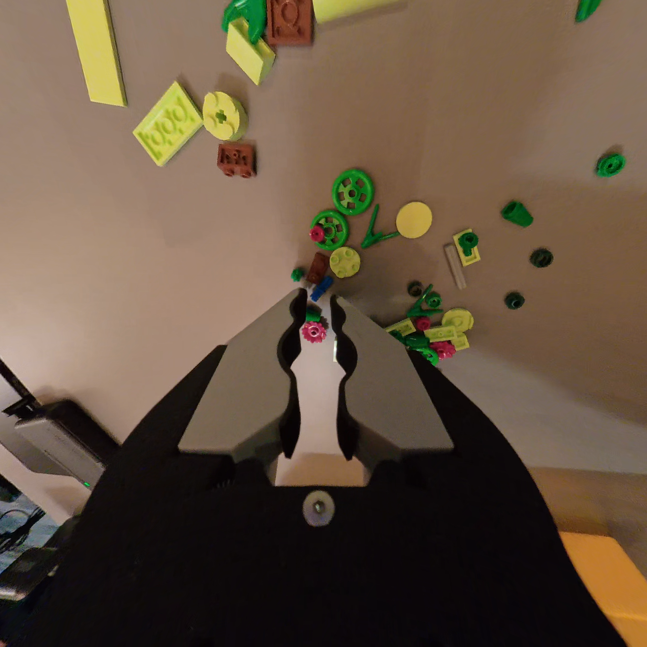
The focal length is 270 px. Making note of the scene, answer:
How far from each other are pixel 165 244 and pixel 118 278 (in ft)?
0.153

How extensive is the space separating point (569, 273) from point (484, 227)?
4.7cm

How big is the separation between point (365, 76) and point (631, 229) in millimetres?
129

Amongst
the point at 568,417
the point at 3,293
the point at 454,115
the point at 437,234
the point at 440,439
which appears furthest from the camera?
the point at 3,293

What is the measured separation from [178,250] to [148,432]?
0.391 feet

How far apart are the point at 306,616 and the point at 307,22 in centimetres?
16.1

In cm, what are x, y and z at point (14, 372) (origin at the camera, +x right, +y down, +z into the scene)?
(-27.4, 4.4, 24.1)

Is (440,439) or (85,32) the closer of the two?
(440,439)

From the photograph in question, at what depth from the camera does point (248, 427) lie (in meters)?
0.068

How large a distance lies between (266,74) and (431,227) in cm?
9.5

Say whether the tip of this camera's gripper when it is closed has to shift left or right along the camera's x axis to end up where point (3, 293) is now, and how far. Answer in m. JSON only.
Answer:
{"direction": "left", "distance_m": 0.230}

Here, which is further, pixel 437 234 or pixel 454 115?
pixel 437 234

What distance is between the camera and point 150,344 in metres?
0.197

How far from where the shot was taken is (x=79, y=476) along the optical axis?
0.276 meters

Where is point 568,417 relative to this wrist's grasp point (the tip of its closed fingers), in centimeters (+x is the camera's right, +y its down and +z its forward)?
(15.2, 7.3, 1.6)

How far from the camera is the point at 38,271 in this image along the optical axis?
18.0 cm

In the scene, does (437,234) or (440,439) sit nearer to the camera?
(440,439)

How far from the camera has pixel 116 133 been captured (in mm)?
131

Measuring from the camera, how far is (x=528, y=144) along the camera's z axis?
0.108 metres

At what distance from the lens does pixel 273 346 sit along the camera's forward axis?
9.6 cm

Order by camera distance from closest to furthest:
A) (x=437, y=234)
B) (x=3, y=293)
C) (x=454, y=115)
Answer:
(x=454, y=115) < (x=437, y=234) < (x=3, y=293)

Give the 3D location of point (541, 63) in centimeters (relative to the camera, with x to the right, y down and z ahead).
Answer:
(7.7, -9.2, 9.6)

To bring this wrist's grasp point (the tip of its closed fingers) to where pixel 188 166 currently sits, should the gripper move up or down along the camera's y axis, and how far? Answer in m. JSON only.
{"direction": "up", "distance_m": 0.062}

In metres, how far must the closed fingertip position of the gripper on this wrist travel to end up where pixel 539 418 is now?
0.157

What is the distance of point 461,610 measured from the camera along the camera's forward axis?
0.039 metres

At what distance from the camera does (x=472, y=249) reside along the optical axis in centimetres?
12.8

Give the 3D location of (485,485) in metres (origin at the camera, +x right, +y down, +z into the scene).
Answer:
(0.034, 0.034, 0.057)
